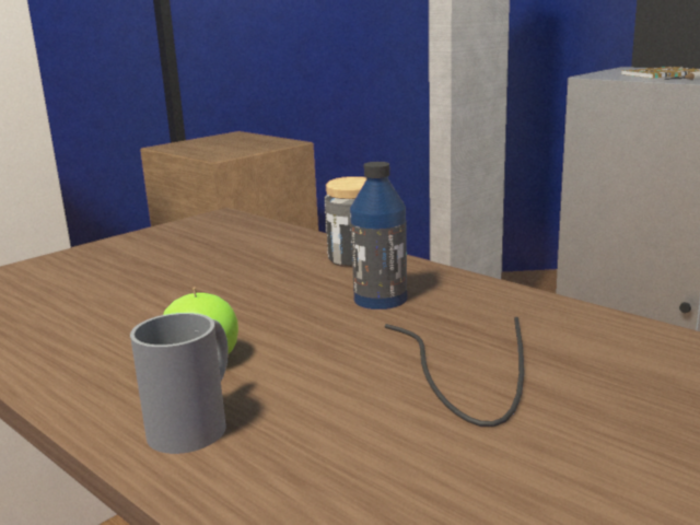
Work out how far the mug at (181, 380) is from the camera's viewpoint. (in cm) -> 60.0 centimetres
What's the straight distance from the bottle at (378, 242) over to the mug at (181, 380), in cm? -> 33.0 centimetres
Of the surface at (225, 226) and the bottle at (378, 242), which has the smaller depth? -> The bottle at (378, 242)
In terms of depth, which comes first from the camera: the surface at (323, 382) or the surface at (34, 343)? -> The surface at (323, 382)
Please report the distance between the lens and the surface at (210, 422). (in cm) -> 62.7 centimetres
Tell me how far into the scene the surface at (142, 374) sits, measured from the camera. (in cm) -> 60.6 centimetres
